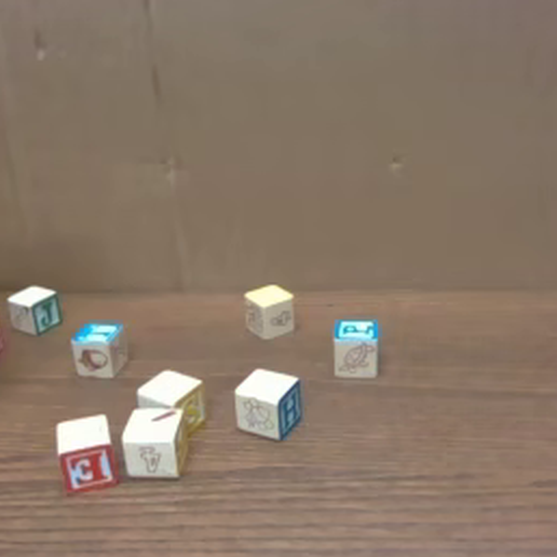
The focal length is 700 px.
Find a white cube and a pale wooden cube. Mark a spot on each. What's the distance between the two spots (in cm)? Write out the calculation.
White cube: pixel (270, 389), depth ~ 43.2 cm
Pale wooden cube: pixel (156, 430), depth ~ 40.3 cm
Difference across the image ~ 7.0 cm
Depth difference = 43.2 - 40.3 = 2.9 cm
Straight-line distance = sqrt(difference across the image**2 + depth difference**2) = sqrt(7.0**2 + 2.9**2) = 7.6 cm
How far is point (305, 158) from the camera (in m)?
0.575
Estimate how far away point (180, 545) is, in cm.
35.9
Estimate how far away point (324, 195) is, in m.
0.586
